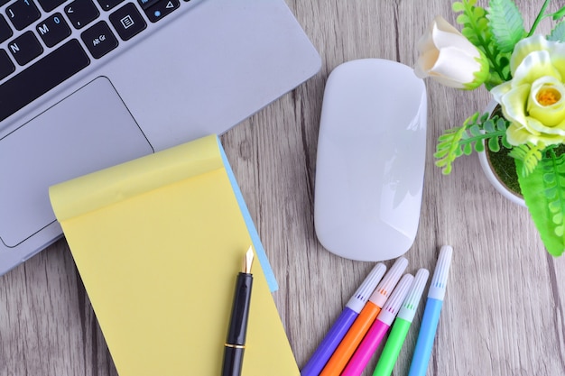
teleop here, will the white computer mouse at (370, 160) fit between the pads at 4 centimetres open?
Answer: no
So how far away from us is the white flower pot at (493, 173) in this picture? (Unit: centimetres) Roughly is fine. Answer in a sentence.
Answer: The estimated depth of the white flower pot at (493, 173) from the camera is 44 centimetres.
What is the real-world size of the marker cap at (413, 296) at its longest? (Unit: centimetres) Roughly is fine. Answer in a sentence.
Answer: At its longest, the marker cap at (413, 296) measures roughly 3 centimetres.
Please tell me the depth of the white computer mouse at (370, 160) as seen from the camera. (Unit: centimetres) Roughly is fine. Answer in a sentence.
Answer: In camera coordinates, the white computer mouse at (370, 160) has a depth of 45 centimetres.
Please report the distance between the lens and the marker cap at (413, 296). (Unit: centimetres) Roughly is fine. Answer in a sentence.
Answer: The range from the camera to the marker cap at (413, 296) is 46 centimetres.
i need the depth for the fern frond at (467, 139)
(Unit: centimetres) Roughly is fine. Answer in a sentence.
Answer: The camera is separated from the fern frond at (467, 139) by 40 centimetres.
